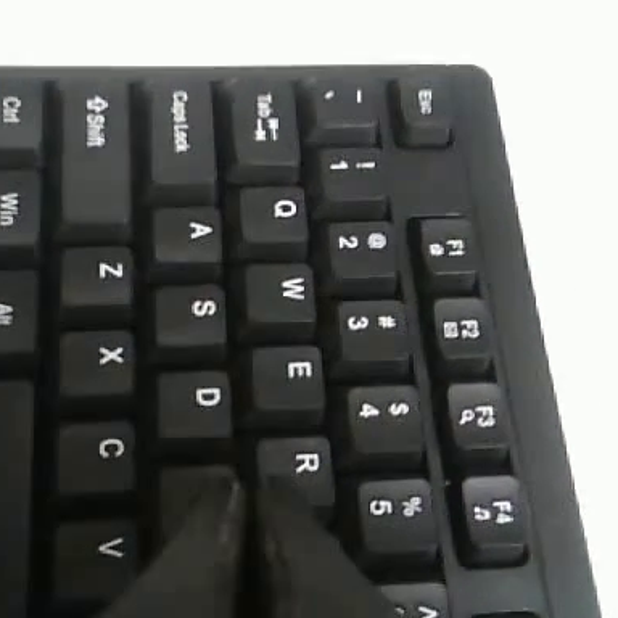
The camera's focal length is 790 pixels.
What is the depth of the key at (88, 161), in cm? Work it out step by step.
Actual size ≈ 1.5 cm
Edges: (61, 161), (129, 161)
Size in pixels = 129 − 61 = 68 px
Distance = focal length × actual size ÷ size in pixels = 790 × 1.5 ÷ 68 = 17.4 cm
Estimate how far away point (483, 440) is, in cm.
15.8
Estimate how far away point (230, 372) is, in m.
0.161
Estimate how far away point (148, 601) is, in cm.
7.9
